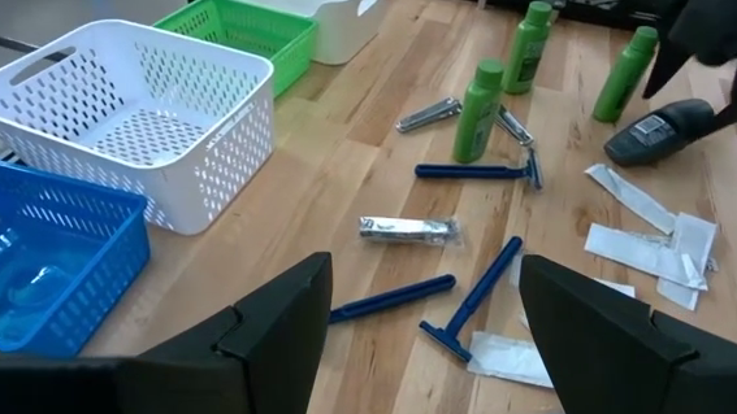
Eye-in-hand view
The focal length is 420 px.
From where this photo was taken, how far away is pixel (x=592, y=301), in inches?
From the viewpoint of this photo, pixel (x=592, y=301) is 3.0 inches away.
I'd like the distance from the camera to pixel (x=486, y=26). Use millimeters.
Pixel (x=486, y=26) sits 591 millimeters from the camera.
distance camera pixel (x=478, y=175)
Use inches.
Looking through the camera, pixel (x=478, y=175) is about 15.2 inches away.
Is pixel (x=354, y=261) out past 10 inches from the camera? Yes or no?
Yes
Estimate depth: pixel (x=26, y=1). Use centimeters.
The z-distance from the camera to pixel (x=26, y=1) is 251.9 centimeters.
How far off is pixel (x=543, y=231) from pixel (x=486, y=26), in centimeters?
In the real scene, pixel (x=486, y=26) and pixel (x=543, y=231) are separated by 37.1 centimeters, point to point.
